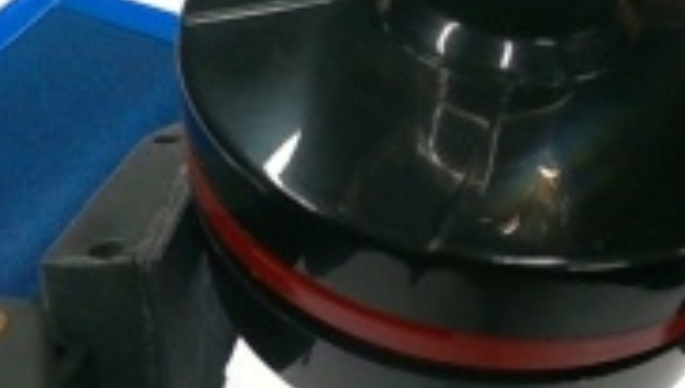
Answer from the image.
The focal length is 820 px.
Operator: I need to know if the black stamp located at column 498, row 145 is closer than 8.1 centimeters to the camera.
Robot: yes
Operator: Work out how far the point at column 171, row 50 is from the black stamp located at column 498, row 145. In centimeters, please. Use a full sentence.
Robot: Going straight from the point at column 171, row 50 to the black stamp located at column 498, row 145 covers 16.4 centimeters.
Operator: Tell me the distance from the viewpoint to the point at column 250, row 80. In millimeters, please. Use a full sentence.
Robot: The depth of the point at column 250, row 80 is 62 millimeters.
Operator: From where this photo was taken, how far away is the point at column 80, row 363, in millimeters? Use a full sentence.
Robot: The point at column 80, row 363 is at a depth of 71 millimeters.
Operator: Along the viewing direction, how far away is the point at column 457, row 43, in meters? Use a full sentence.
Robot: The depth of the point at column 457, row 43 is 0.062 meters.
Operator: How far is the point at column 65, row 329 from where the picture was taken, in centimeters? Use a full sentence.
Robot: From the viewpoint of this photo, the point at column 65, row 329 is 7.2 centimeters away.
